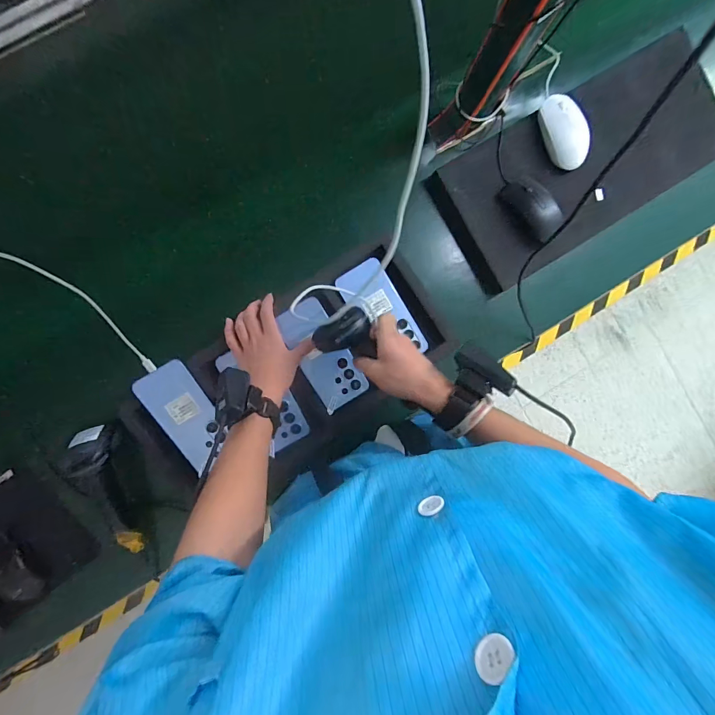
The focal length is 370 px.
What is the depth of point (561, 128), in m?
0.55
